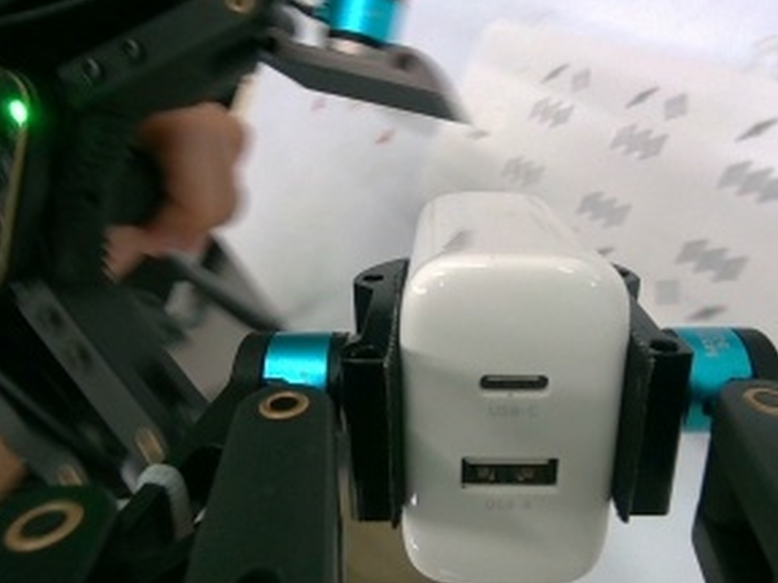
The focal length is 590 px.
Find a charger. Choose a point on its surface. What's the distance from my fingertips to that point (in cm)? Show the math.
Where the fingertips would meet: pixel (475, 306), depth ~ 11.2 cm
Charger: pixel (514, 298), depth ~ 7.7 cm
Forward = object depth - fingertip depth = 7.7 - 11.2 = -3.5 cm
Right of the fingertips ~ 0.2 cm
Down from the fingertips ~ -0.3 cm
Total distance = sqrt(forward**2 + right**2 + down**2) = sqrt((-3.5)**2 + 0.2**2 + (-0.3)**2) = 3.5 cm
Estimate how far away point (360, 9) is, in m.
0.119
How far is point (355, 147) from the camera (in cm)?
37.2
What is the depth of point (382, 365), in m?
0.076
